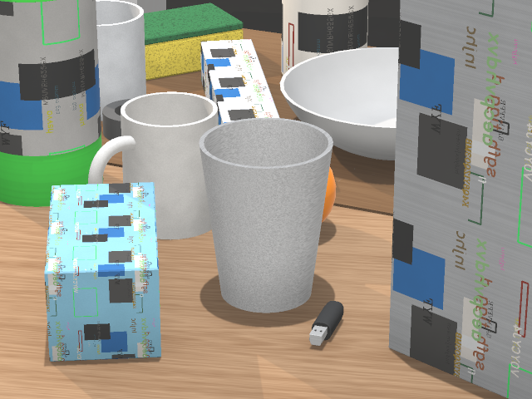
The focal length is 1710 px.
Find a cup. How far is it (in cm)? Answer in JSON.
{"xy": [266, 208], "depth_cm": 105.2}
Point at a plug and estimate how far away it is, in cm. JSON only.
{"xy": [326, 322], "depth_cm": 105.5}
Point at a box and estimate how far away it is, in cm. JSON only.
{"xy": [102, 273], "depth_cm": 101.3}
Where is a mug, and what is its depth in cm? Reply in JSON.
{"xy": [165, 157], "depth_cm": 116.7}
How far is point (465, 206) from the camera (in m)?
0.972
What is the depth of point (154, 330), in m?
1.032
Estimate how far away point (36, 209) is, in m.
1.239
